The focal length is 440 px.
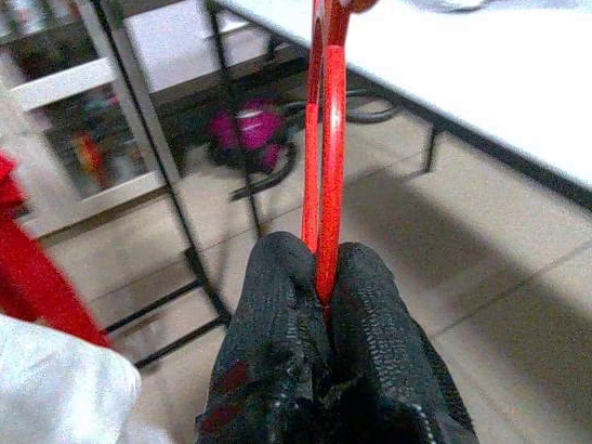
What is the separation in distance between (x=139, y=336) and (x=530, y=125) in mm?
989

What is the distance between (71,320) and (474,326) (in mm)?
796

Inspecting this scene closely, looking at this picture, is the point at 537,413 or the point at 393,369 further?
the point at 537,413

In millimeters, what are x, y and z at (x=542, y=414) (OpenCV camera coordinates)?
(455, 356, 827)

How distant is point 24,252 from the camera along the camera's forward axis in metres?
0.64

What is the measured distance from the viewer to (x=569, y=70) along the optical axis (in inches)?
12.27

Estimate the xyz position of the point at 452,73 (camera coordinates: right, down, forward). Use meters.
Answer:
(0.117, -0.111, 0.329)

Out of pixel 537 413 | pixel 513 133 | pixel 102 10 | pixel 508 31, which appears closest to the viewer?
pixel 513 133

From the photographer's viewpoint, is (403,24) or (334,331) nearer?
(334,331)

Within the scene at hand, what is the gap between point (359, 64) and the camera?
36.2cm

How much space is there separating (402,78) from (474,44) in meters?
0.08

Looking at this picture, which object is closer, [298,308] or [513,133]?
[298,308]

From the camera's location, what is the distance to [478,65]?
0.33 metres

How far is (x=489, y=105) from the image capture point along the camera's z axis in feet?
0.95

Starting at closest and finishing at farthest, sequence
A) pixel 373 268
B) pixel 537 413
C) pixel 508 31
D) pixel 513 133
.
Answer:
pixel 373 268
pixel 513 133
pixel 508 31
pixel 537 413

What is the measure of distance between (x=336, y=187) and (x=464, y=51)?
13.25 inches

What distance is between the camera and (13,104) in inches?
42.17

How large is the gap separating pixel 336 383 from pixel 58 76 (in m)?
1.26

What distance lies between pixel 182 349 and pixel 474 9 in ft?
2.83

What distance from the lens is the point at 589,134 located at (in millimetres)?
254

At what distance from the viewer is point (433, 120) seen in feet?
0.97

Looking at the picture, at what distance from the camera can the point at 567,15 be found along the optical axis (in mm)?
378

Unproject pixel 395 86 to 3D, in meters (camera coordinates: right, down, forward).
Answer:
(0.073, -0.101, 0.326)
